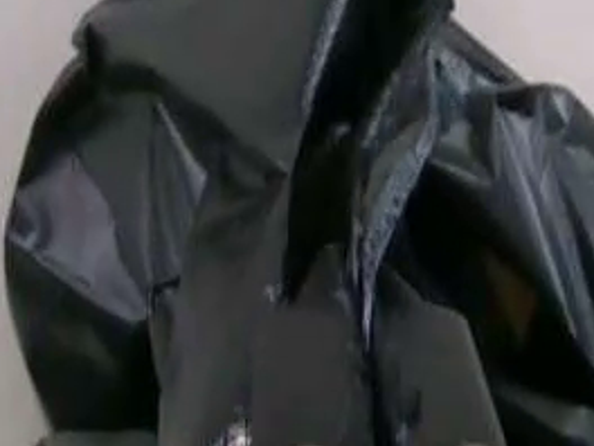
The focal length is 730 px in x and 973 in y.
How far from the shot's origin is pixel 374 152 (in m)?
0.142

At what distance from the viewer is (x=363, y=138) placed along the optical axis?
0.480 ft

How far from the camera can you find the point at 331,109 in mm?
154

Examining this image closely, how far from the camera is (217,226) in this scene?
151mm

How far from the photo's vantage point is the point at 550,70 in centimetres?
47.0

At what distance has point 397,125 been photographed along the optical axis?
0.147 metres

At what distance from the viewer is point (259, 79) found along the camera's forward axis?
15.8 centimetres

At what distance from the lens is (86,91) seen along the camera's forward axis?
0.620 ft

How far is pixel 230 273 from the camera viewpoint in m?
0.141
